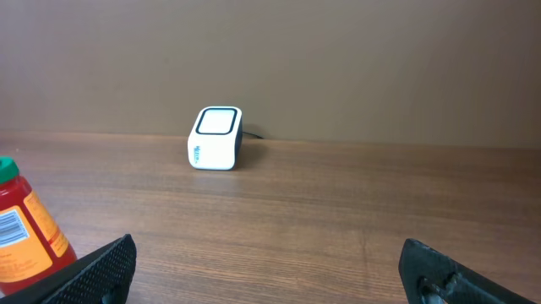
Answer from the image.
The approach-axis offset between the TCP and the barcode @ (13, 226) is 11.3 centimeters.
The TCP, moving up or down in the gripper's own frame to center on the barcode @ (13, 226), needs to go 8.5 centimeters down.
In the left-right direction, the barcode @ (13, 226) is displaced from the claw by 21.9 centimeters to the left.
